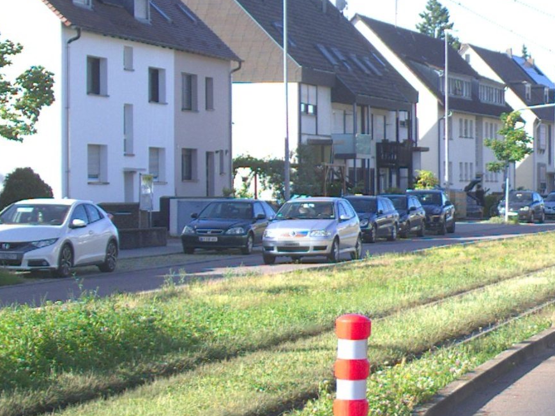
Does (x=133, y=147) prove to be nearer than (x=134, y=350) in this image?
No

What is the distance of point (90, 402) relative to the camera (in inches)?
589

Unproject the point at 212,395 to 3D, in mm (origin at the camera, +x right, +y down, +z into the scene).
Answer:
(-441, 1282, 15070)

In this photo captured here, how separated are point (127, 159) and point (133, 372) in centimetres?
5679

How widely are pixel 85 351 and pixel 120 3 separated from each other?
58.9 m

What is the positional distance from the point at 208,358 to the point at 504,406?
351 cm

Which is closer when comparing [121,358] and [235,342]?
[121,358]

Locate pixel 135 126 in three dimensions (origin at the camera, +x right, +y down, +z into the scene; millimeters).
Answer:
(-4790, -2719, 73964)

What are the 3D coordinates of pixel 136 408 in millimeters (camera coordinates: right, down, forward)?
(-907, 1283, 14152)

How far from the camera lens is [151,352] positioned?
1756 cm

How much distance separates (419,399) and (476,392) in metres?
1.41

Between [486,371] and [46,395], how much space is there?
3.64 m

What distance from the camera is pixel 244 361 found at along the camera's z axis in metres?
18.8

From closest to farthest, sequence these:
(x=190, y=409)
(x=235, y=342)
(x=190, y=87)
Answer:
(x=190, y=409)
(x=235, y=342)
(x=190, y=87)

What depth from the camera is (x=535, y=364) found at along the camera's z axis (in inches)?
735

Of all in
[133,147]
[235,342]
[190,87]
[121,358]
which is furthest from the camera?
[190,87]

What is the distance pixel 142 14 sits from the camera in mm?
75919

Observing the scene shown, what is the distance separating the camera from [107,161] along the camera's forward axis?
72.1 meters

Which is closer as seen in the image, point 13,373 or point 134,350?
point 13,373

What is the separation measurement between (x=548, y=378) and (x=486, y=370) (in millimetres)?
867

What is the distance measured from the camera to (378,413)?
12.6 meters

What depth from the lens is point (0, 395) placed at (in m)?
14.4

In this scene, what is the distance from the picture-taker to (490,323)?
23.5 metres
